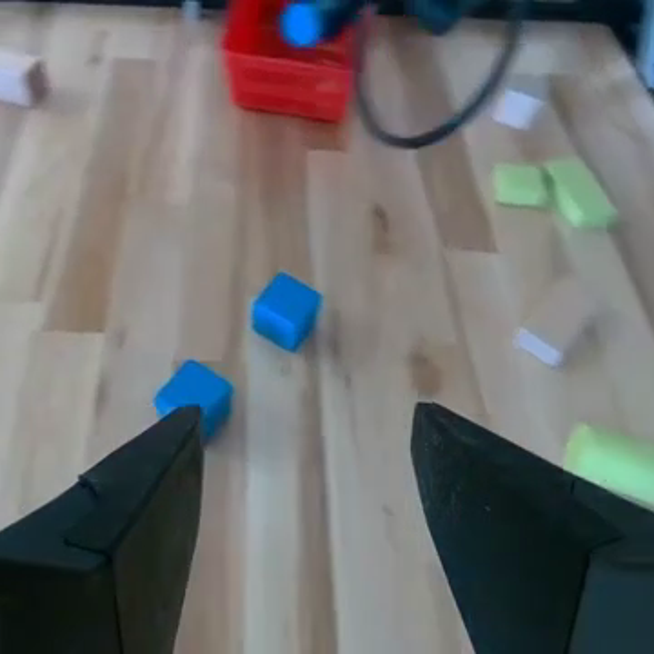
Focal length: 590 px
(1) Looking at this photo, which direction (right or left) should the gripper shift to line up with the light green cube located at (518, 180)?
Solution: right
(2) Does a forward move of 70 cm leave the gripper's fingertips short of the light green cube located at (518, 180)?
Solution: no
